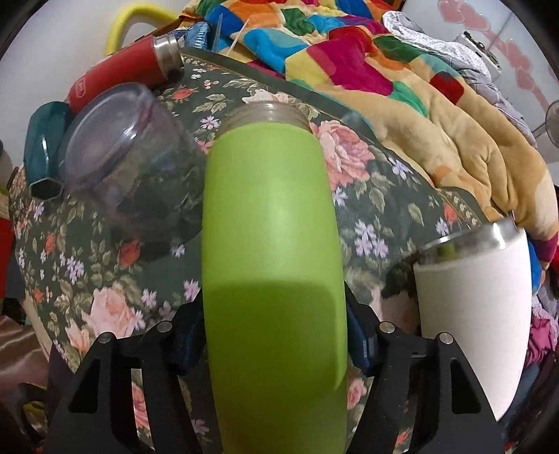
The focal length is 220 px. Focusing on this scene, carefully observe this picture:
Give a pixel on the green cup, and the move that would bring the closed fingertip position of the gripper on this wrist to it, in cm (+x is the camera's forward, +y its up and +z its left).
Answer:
(273,265), offset (-5.6, 2.5, 0.1)

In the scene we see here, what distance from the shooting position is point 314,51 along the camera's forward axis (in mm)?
271

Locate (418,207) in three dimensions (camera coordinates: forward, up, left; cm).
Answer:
(14.1, 1.8, -11.4)

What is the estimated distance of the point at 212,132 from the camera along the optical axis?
150 millimetres

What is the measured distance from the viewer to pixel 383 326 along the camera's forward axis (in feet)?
0.244

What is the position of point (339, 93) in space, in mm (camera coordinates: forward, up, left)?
(266, 207, -100)

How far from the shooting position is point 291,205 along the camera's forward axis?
3.13 inches

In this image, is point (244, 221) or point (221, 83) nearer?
point (244, 221)

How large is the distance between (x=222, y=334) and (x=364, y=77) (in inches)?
16.60

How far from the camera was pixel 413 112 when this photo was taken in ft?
0.849

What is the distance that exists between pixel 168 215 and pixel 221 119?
0.095m

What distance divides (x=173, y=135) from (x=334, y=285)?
91 mm

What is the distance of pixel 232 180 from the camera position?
0.084 m

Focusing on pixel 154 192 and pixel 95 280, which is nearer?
pixel 154 192

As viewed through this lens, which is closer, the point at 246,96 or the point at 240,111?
the point at 240,111

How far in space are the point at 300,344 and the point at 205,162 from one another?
101 mm

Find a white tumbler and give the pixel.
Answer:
(472, 314)

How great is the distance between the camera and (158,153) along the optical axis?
0.075 meters

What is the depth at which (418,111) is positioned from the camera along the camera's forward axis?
287 millimetres
